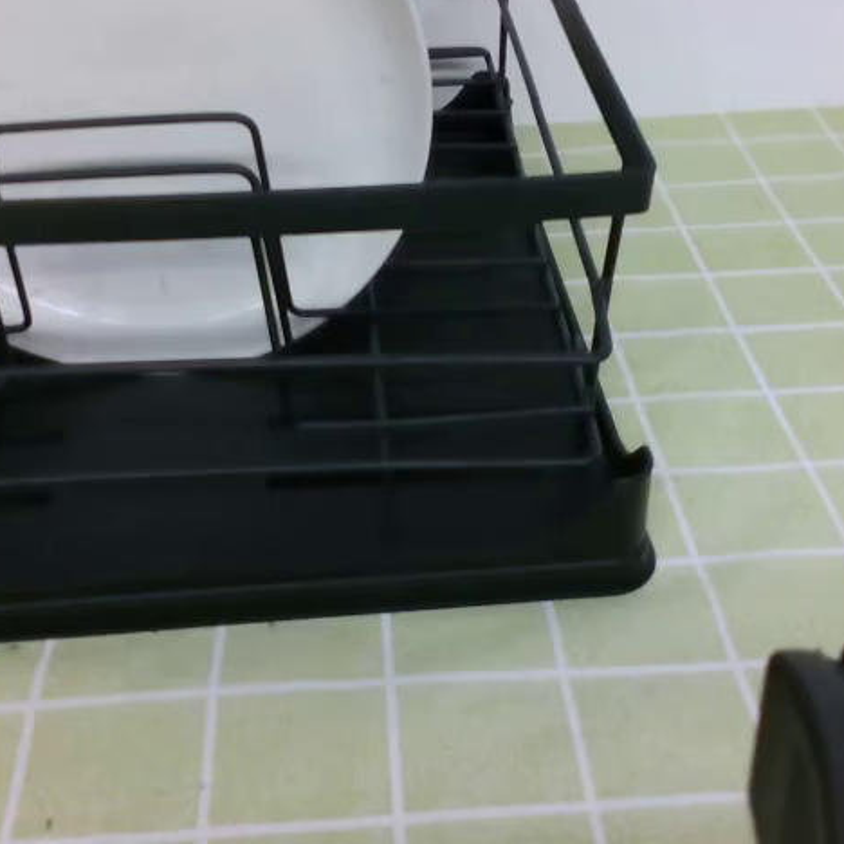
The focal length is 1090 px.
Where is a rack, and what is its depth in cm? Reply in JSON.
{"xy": [422, 451], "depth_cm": 36.5}
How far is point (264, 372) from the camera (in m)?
0.392
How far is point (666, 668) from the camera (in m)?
0.305
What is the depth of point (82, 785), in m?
0.275
